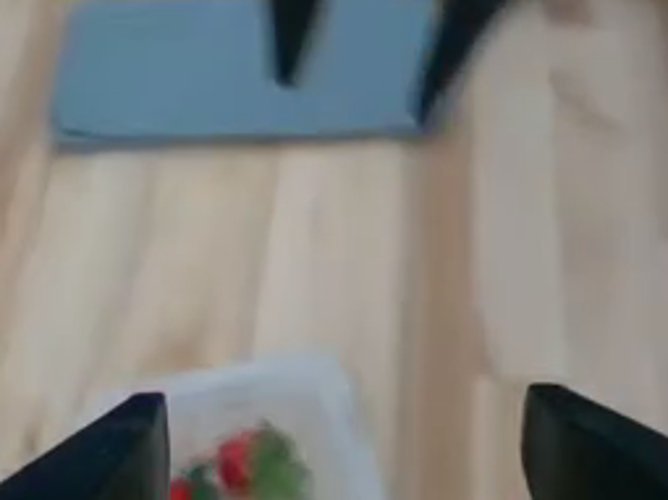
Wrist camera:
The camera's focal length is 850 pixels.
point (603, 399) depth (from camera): 16.3 in
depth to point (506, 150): 19.5 in
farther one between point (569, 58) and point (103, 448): point (569, 58)
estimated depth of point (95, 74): 20.6 in
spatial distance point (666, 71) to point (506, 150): 4.5 in
